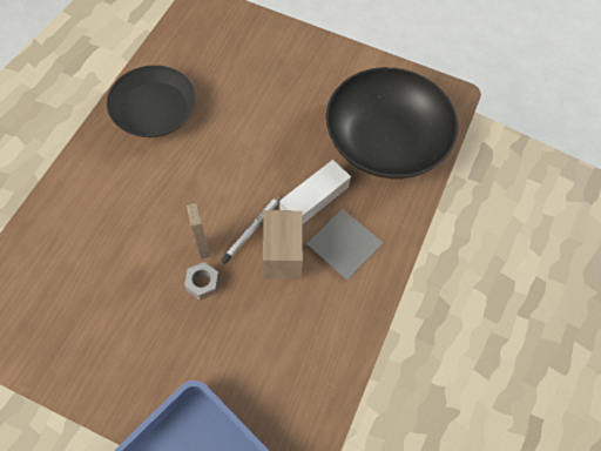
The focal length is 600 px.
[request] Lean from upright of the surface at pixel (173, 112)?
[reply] Approx. 90°.
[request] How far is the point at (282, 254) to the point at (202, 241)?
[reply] Approx. 8.4 cm.
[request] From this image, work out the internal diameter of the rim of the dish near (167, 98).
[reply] Approx. 10.3 cm.
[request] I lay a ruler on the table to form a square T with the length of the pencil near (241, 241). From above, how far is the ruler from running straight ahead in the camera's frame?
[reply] Approx. 54°.
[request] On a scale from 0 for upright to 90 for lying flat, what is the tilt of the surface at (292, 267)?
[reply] Approx. 0°.
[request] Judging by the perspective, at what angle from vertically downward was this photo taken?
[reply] Approx. 26°.
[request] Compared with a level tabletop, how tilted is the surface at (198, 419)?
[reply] Approx. 0°.
